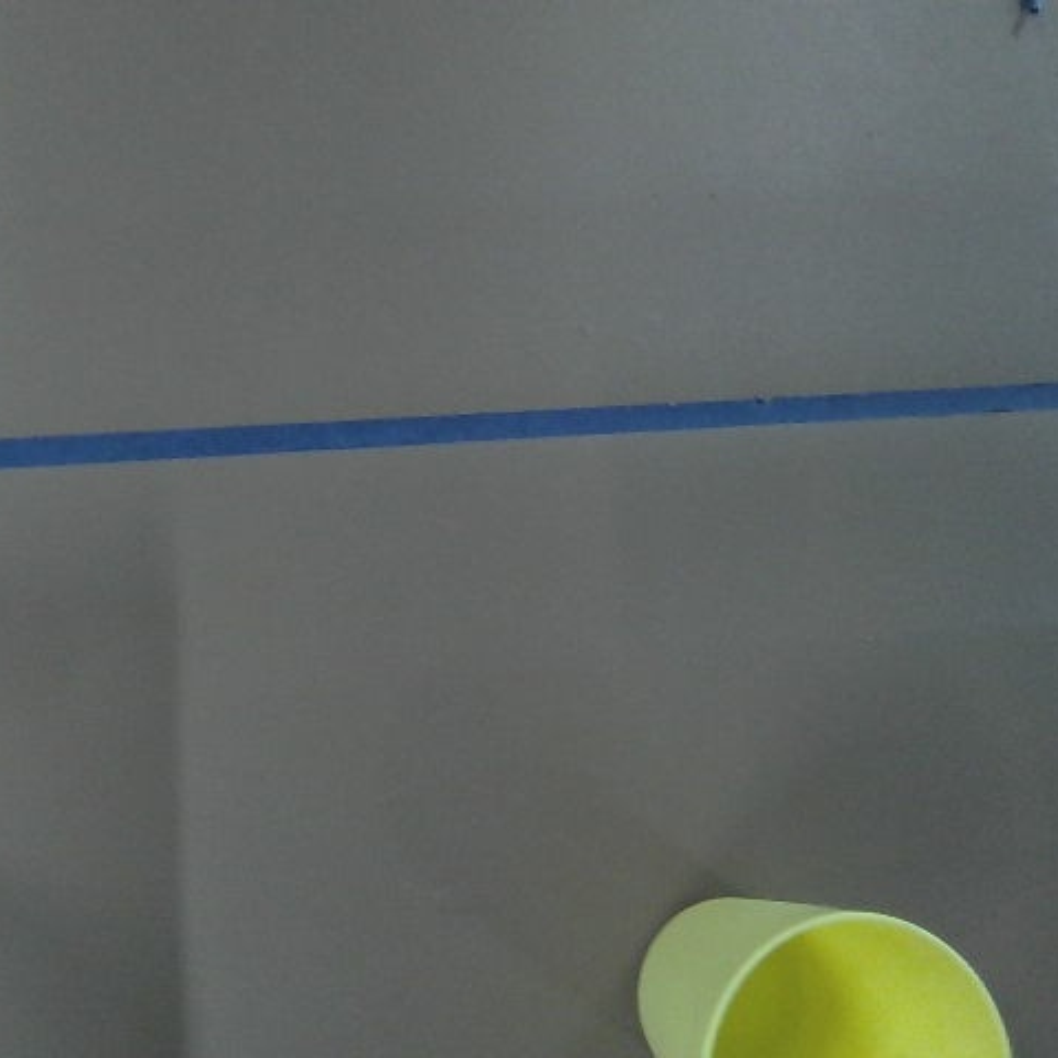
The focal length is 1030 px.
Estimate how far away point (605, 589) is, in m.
0.334
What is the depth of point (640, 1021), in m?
0.309
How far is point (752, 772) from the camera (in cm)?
32.8
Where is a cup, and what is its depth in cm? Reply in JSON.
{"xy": [869, 1001], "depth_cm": 30.0}
